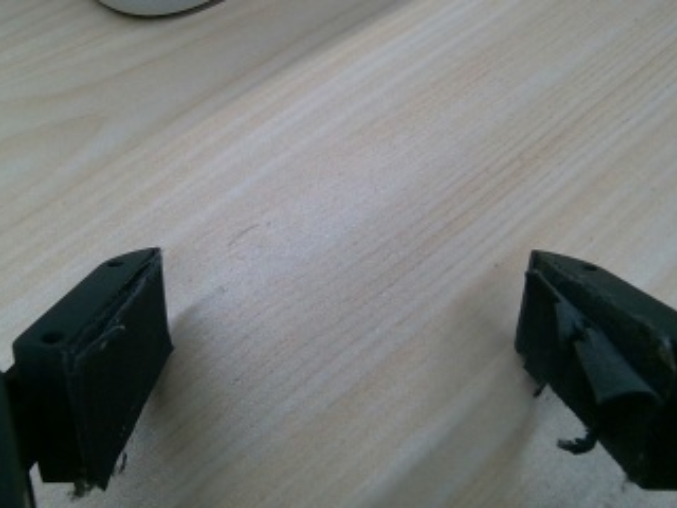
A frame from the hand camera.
[request] Which sits in front relative to the camera, the spot at pixel (197,68) or the spot at pixel (322,375)?
[reply] the spot at pixel (322,375)
[request] Using depth, how far is the spot at pixel (502,41) from the spot at pixel (127,174) (centimeters)?
[reply] 12.6 centimetres
[request] What's the z-distance of the spot at pixel (130,477) from the camera (centimeters)?
[reply] 8.7 centimetres
[request] What depth does the camera see the spot at pixel (127,174) at (centimeters)?
[reply] 12.0 centimetres
[request] Given the spot at pixel (502,41) and the spot at pixel (102,96), return the one farther from the camera.
[reply] the spot at pixel (502,41)
[request] how far away is the spot at pixel (362,89) from the camera in this shot
(in centimeters)
[reply] 14.1 centimetres
